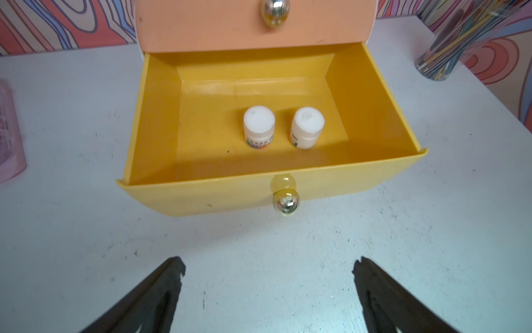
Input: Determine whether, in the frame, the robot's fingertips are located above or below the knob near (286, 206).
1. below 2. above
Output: 1. below
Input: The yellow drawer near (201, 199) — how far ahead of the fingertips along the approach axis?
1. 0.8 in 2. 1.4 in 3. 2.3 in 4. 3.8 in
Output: 3. 2.3 in
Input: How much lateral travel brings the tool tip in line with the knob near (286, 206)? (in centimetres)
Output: right 1.5 cm
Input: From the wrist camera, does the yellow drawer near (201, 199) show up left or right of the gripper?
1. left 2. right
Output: 1. left
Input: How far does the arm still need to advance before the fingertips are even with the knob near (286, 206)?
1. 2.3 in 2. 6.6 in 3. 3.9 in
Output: 1. 2.3 in
